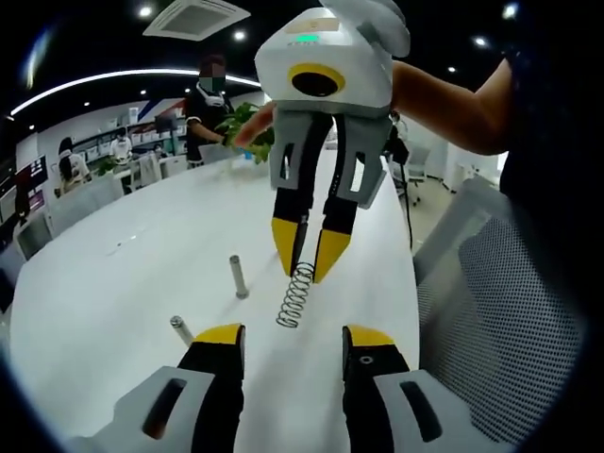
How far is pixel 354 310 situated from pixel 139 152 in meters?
4.88

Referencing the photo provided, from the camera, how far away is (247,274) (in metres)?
0.27

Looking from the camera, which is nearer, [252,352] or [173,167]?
[252,352]

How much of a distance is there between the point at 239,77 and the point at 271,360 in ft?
17.57

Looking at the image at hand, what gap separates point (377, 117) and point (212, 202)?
20.59 inches

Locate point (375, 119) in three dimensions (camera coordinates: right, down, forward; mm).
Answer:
(50, -75, 109)

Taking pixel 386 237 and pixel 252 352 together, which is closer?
pixel 252 352

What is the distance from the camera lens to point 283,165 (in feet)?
0.45

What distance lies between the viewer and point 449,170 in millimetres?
3489

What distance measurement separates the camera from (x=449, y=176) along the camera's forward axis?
3502mm

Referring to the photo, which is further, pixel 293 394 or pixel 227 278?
pixel 227 278

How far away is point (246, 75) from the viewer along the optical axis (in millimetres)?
3635

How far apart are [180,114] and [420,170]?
470.5cm

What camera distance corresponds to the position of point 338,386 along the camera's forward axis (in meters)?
0.13

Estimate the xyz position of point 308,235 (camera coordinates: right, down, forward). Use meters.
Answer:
(0.016, 0.003, 0.363)

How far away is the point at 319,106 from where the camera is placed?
0.358ft

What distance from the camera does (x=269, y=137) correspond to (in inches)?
27.73

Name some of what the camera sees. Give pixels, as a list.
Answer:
- mesh chair [510, 284]
